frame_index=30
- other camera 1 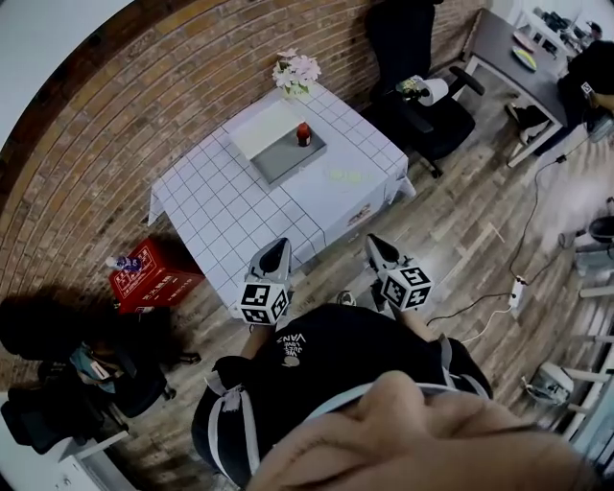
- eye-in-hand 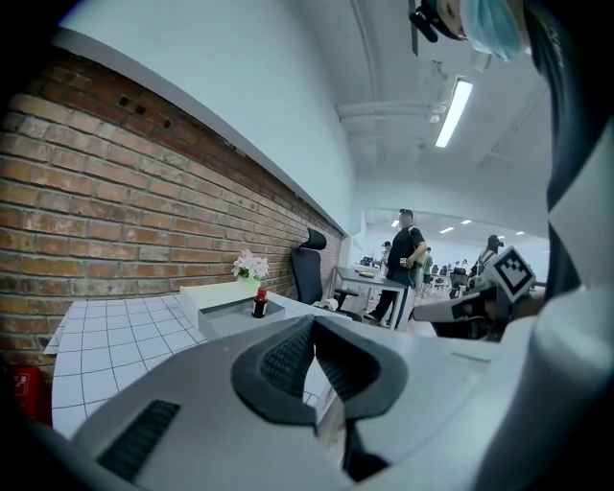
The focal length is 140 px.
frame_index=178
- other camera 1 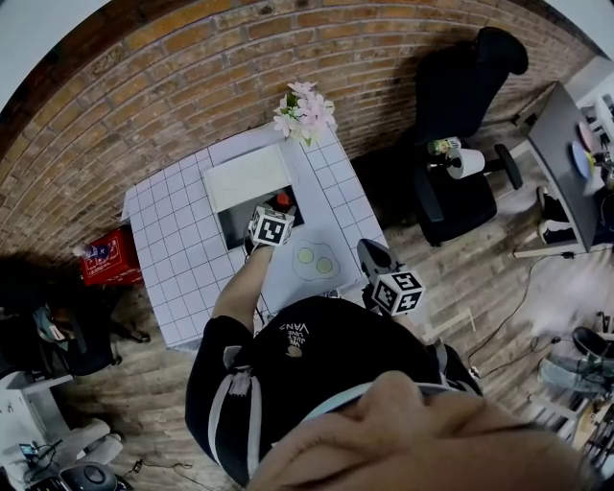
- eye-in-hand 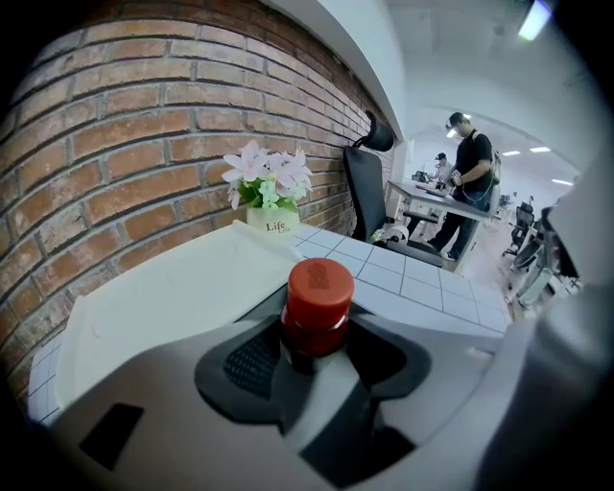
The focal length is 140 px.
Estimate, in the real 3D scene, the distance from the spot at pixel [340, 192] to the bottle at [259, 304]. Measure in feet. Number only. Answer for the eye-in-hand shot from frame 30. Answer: 6.1
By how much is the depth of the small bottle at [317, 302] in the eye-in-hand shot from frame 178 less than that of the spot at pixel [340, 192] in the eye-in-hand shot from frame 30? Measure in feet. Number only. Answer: 6.2
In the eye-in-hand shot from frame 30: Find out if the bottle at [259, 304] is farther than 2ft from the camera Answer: no
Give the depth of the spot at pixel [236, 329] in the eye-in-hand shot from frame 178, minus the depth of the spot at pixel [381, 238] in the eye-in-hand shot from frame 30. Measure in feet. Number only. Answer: -14.5
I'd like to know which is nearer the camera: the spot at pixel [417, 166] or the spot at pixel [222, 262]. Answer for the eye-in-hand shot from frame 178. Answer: spot at pixel [222, 262]
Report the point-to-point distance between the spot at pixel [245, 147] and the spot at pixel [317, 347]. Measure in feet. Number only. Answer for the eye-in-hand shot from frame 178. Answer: 0.9
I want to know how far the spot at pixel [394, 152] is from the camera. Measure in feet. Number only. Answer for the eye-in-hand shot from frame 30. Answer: 7.5
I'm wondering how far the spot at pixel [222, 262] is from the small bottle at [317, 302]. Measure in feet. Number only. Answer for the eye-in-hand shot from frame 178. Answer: 0.4
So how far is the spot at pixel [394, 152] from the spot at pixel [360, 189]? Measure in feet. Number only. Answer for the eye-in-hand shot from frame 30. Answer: 3.4
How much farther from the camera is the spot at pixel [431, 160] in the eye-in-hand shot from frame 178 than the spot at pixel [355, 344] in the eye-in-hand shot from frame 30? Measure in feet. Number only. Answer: 8.8
